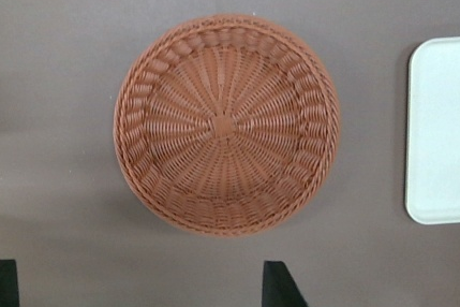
In the direction the gripper is pointing, how far off is the basket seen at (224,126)? I need it in centimetres. 41.9 cm
Tell me which way, left or right, the TCP should go for the basket. right
